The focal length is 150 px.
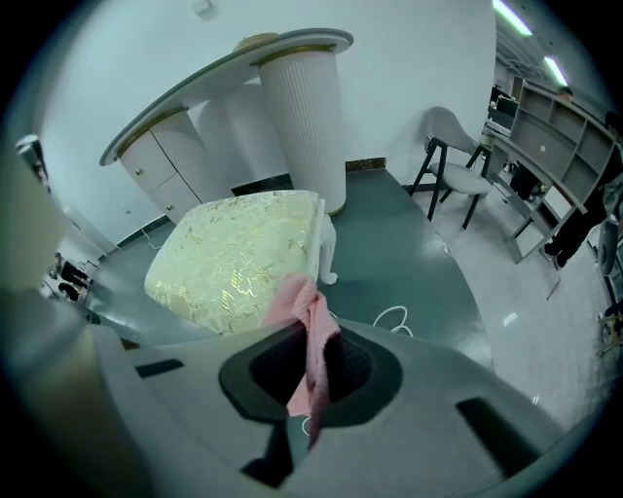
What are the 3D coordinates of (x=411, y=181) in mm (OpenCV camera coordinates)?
(890, -565, 1135)

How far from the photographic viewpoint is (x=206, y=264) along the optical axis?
17.8 centimetres

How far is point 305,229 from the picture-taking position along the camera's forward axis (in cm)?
20.2

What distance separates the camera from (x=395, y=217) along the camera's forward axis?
71.3 centimetres

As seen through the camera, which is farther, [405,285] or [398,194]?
[398,194]

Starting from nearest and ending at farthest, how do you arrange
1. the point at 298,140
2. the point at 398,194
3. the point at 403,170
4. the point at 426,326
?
1. the point at 426,326
2. the point at 298,140
3. the point at 398,194
4. the point at 403,170

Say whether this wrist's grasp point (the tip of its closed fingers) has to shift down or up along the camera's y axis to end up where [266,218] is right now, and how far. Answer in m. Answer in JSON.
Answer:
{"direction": "up", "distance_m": 0.090}

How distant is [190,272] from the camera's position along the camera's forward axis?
17.5cm

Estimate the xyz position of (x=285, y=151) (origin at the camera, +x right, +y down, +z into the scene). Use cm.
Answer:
(-11.9, -39.4, 56.1)

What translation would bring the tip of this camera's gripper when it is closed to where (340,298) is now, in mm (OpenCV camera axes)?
(107, 153, 418)

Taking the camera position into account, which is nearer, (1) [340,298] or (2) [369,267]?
(1) [340,298]

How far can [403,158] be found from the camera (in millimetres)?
963

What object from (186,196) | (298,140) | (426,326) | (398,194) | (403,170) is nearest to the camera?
(426,326)

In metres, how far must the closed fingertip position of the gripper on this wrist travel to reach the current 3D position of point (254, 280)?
0.076

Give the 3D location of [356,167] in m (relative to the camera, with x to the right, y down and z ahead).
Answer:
(0.333, -0.585, 1.036)

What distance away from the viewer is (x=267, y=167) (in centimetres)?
97.8

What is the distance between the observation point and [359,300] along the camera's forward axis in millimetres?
506

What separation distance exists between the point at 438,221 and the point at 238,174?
1.647m

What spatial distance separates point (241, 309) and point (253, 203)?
0.586 feet

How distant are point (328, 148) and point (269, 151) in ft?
1.884

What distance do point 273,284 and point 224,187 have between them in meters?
0.839

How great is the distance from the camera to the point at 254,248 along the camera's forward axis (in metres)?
0.179

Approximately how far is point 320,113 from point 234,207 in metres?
0.447

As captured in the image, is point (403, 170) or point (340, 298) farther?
point (403, 170)

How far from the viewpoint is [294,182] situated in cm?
69.9

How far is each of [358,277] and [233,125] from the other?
44.26 inches

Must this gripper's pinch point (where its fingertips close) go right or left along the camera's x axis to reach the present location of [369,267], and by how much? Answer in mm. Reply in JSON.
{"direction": "right", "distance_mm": 237}
